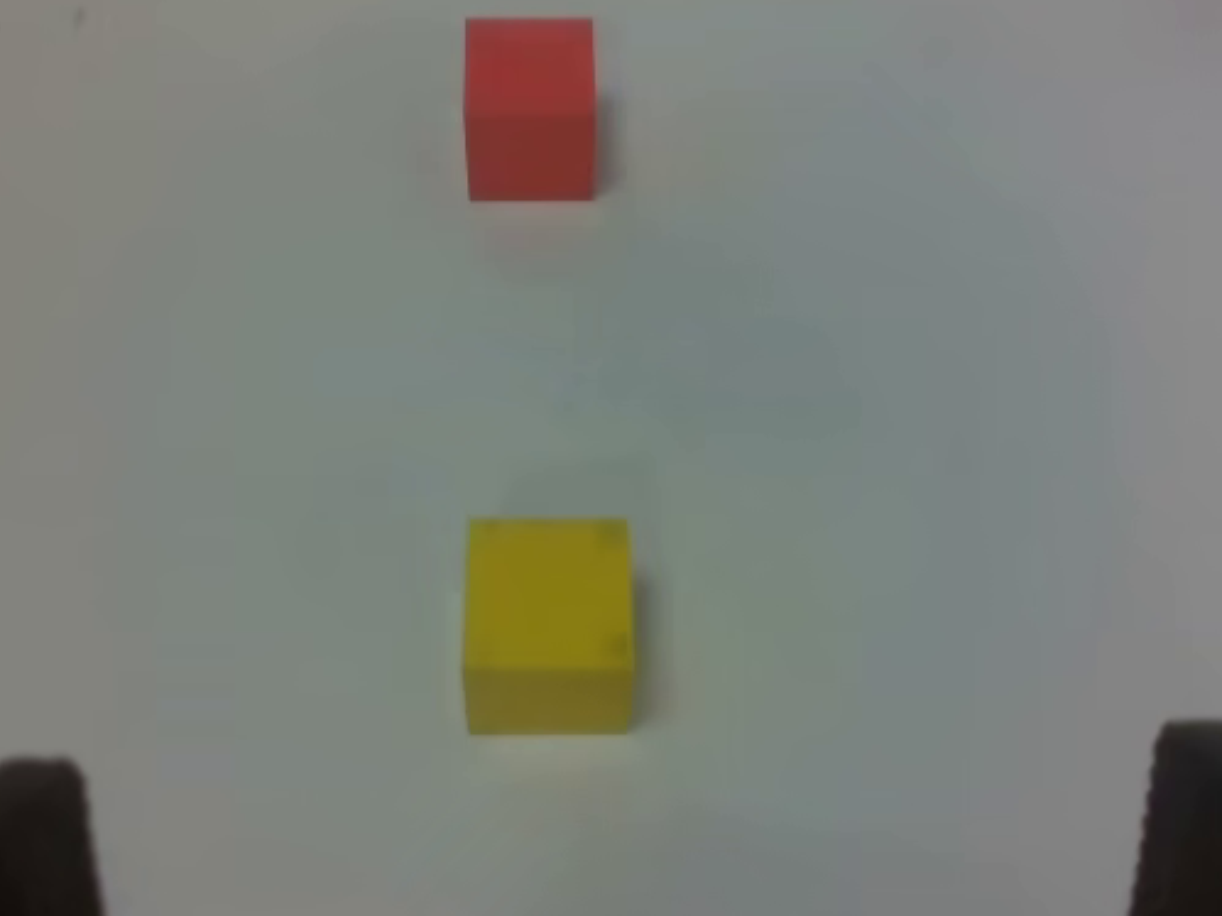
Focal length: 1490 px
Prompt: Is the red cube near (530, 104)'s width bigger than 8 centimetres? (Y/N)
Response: N

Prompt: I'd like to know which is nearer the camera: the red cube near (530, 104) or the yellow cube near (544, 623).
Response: It looks like the yellow cube is nearer.

